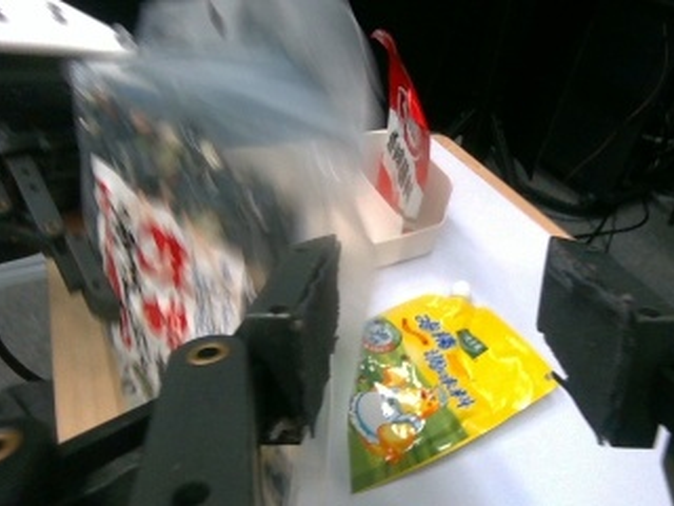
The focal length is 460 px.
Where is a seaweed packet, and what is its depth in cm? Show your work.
Pixel: (453, 374)
Opposite edges: (391, 308), (460, 446)
Size in the image = sqrt((460 - 391)^2 + (446 - 308)^2) = 154 px
Actual size ≈ 14.2 cm
Depth = focal length * actual size / size in the image = 460 * 14.2 / 154 = 42.4 cm
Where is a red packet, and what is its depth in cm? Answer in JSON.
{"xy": [401, 184], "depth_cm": 48.1}
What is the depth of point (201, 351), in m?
0.068
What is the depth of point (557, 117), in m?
1.508
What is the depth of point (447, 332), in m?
0.433
